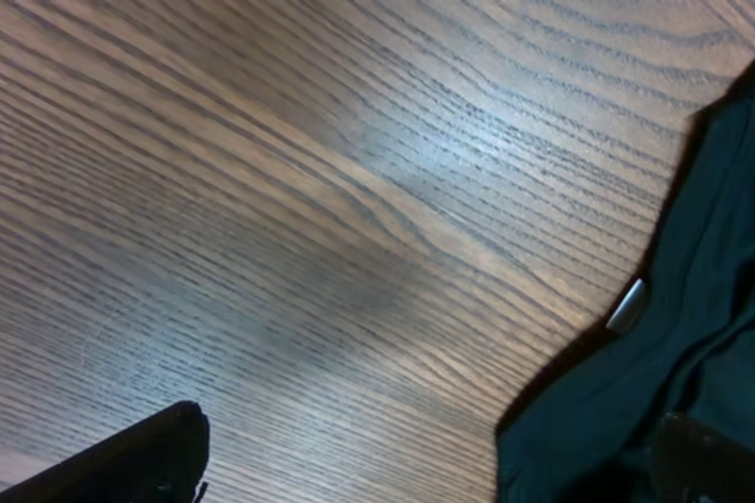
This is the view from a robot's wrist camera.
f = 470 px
Operator: In the left-right direction, how far is the small white label from the fingers?
Robot: Maybe 87 millimetres right.
Operator: What's the approach distance from the fingertips to the small white label?
Robot: Estimated 110 millimetres.
